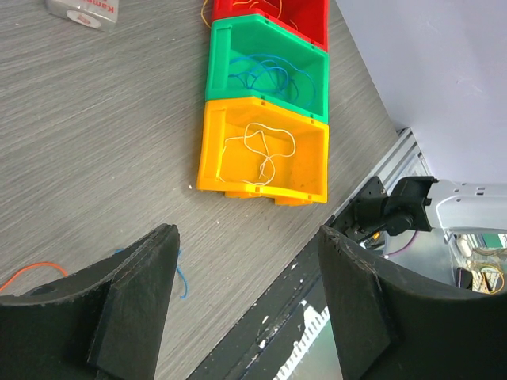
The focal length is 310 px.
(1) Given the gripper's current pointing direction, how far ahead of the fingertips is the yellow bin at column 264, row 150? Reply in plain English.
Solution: The yellow bin: 281 millimetres.
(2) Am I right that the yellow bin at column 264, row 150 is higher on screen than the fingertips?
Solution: Yes.
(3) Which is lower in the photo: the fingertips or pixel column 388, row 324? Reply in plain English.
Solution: In the photo, pixel column 388, row 324 appears lower than the fingertips.
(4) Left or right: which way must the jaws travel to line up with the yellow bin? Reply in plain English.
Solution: Hmm, right.
